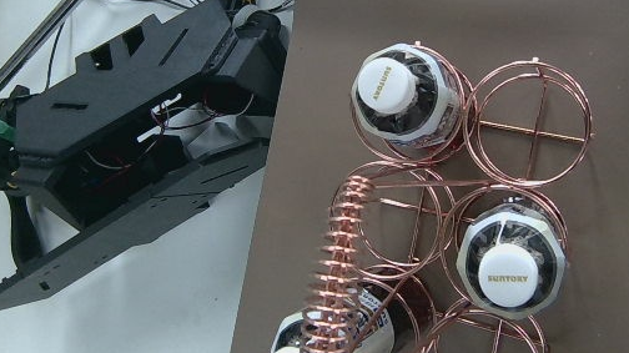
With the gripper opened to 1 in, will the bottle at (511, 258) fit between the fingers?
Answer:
No.
